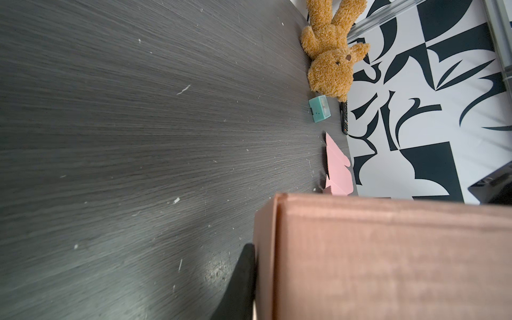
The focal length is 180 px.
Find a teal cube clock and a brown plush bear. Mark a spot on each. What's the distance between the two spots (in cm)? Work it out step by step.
Teal cube clock: pixel (319, 104), depth ≈ 47.3 cm
Brown plush bear: pixel (335, 58), depth ≈ 48.5 cm
Gap in the image plane ≈ 12.9 cm
Depth gap = 48.5 − 47.3 = 1.2 cm
Total distance = √(gap in the image plane² + depth gap²) = √(12.9² + 1.2²) = 13.0 cm
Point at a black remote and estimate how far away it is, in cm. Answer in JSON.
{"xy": [342, 115], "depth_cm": 70.0}
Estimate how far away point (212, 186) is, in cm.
21.6
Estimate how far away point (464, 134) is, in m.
0.566
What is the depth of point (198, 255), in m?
0.188
